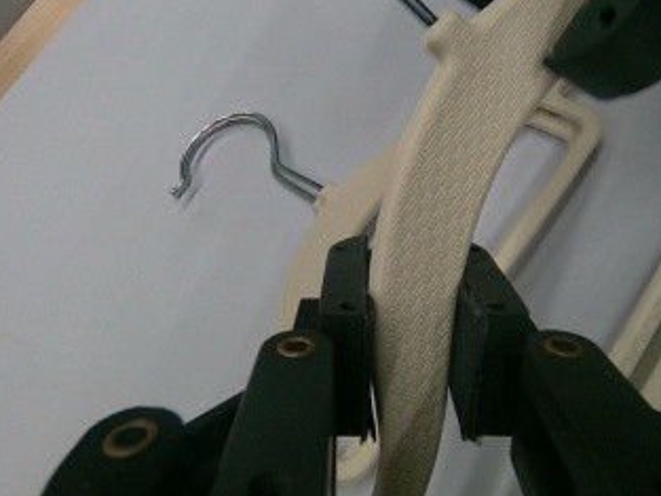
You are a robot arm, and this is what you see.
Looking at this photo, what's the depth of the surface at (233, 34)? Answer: Maybe 0.247 m.
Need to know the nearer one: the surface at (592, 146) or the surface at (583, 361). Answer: The surface at (583, 361) is nearer the lens.
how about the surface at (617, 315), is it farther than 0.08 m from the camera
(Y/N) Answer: Y
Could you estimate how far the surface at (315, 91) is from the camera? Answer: The depth is 0.213 m.
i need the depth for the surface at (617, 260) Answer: It's about 0.143 m away.
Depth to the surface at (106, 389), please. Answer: Looks like 0.187 m.
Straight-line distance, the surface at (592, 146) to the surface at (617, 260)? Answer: My estimate is 0.044 m.
